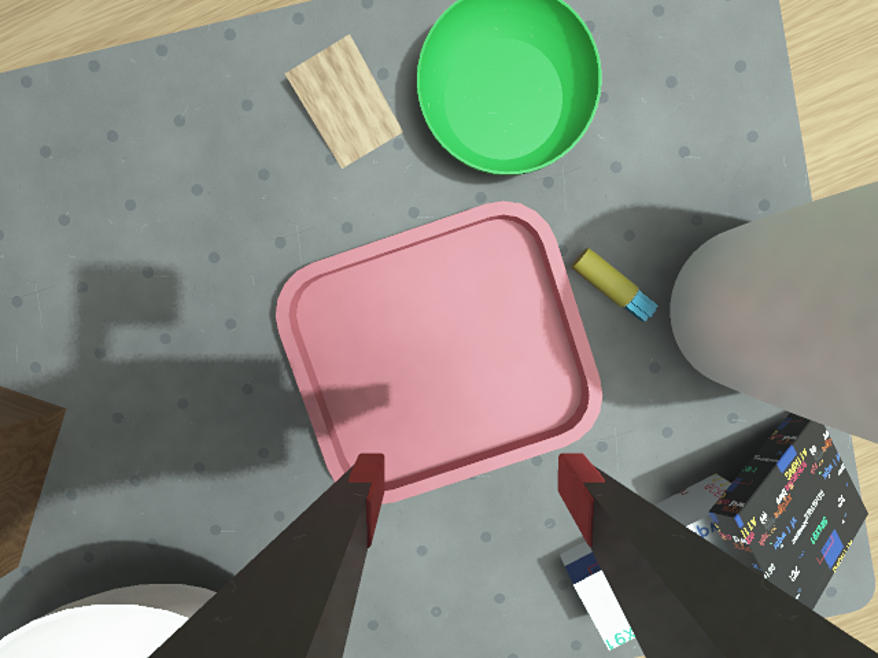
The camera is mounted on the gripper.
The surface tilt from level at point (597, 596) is 0 degrees.
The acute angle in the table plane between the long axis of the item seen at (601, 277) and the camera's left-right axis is 38 degrees.
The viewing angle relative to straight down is 4 degrees.
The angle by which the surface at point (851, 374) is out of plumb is 1 degree.
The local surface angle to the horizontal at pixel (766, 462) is 89 degrees.
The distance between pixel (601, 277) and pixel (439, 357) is 0.10m.
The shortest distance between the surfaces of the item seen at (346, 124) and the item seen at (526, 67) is 0.02m.
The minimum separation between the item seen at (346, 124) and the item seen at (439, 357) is 0.05m.
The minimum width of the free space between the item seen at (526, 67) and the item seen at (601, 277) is 0.05m.
